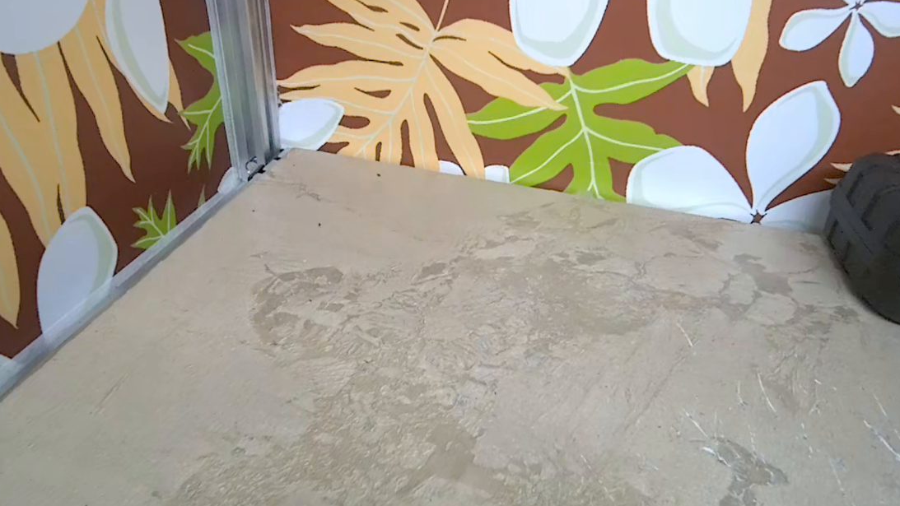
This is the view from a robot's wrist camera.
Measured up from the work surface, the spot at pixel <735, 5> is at 0.145 m.
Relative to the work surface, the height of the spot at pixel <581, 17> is 0.124 m.
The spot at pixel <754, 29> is 0.130 m above the work surface.
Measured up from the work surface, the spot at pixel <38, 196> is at 0.037 m.
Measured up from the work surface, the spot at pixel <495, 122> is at 0.033 m.
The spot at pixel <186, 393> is 0.000 m above the work surface.
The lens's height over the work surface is 0.210 m.
